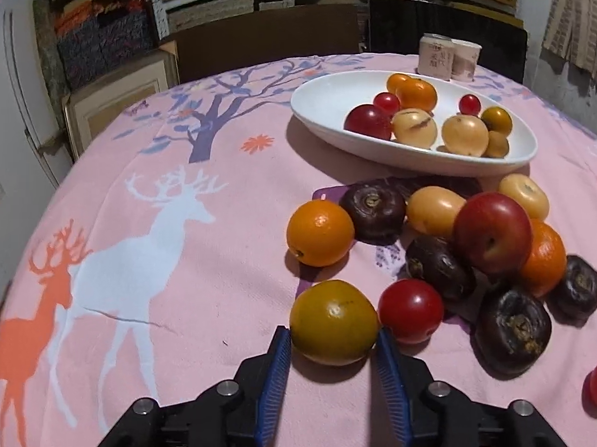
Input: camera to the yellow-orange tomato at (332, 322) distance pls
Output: approximately 10.5cm
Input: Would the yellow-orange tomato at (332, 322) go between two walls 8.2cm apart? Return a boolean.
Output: true
